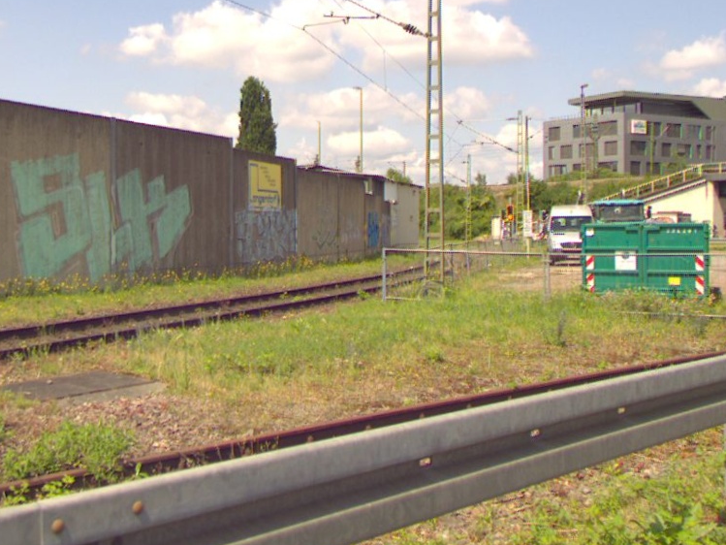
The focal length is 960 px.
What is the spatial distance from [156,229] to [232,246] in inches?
161

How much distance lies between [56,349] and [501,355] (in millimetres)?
5494

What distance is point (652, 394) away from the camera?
10396mm

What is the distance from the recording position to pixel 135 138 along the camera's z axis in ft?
75.1

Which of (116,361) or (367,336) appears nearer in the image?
(116,361)

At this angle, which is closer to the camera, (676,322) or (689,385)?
(689,385)

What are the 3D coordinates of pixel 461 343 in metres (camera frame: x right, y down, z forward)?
(1.24, 0.89, 13.27)

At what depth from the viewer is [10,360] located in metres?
10.8

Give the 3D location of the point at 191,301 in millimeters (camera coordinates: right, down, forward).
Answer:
(-3609, 605, 20098)

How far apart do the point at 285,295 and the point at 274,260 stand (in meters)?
9.34

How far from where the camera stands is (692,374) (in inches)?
465

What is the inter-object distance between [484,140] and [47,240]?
118ft

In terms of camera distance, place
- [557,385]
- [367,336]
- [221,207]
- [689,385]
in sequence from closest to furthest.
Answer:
[557,385], [689,385], [367,336], [221,207]

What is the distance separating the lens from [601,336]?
14740 mm

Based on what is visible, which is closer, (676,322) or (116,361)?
(116,361)

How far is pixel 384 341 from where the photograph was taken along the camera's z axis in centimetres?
1223

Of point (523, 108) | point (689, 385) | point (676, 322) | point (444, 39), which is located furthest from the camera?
point (523, 108)

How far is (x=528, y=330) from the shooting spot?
15.1 metres

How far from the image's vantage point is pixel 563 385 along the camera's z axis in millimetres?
10279

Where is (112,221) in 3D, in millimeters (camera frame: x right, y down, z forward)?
(-5843, -1124, 22005)

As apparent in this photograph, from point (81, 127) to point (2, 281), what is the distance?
4.17m

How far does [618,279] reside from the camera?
19.7 meters

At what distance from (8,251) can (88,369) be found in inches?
382
